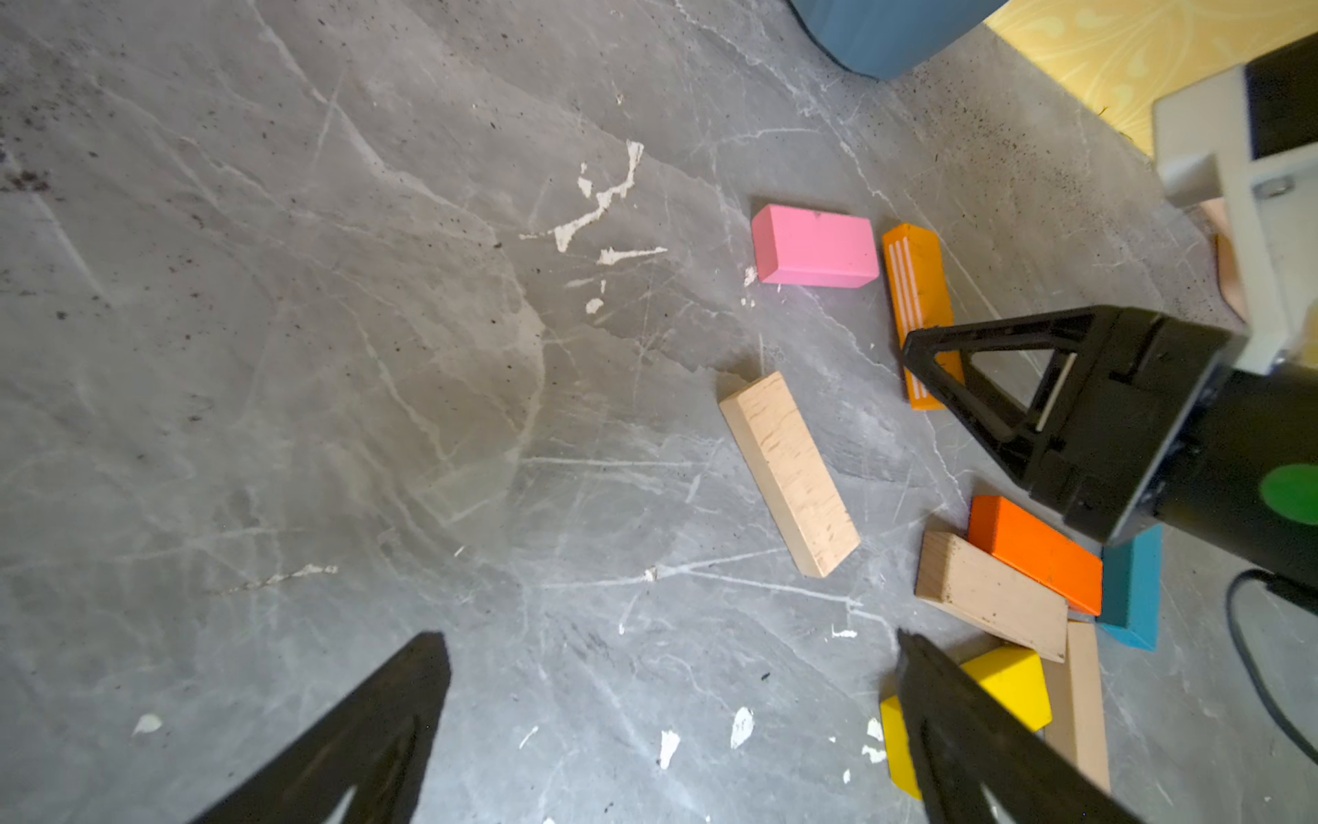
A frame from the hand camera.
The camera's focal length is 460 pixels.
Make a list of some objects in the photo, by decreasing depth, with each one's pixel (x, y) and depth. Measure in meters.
1. orange block: [920, 293]; 0.226 m
2. natural wooden block: [1076, 730]; 0.222 m
3. pink block: [793, 246]; 0.200 m
4. natural wooden block: [769, 430]; 0.181 m

